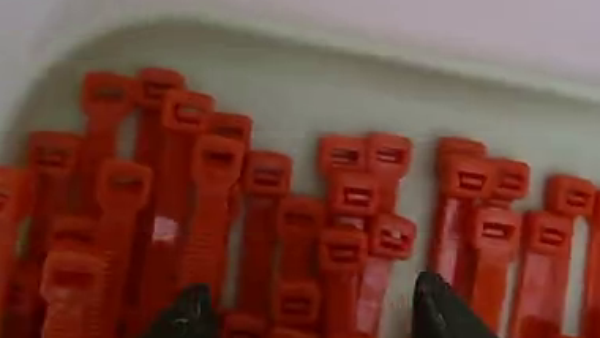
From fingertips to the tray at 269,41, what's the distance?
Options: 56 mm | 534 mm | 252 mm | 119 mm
56 mm
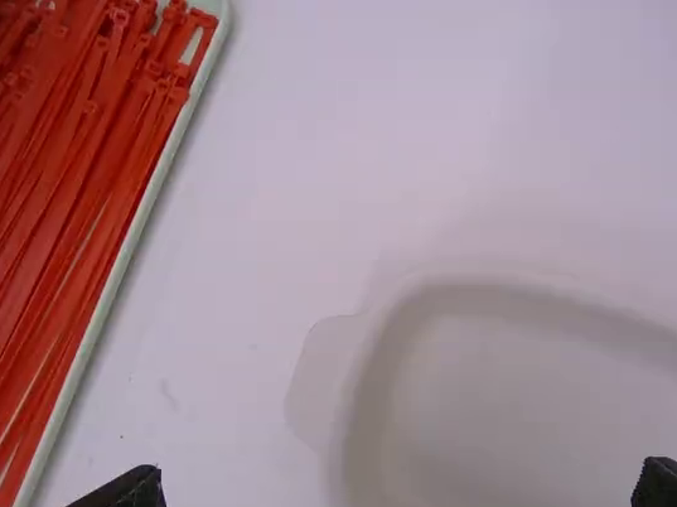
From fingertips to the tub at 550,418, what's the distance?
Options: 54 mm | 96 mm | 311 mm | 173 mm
173 mm
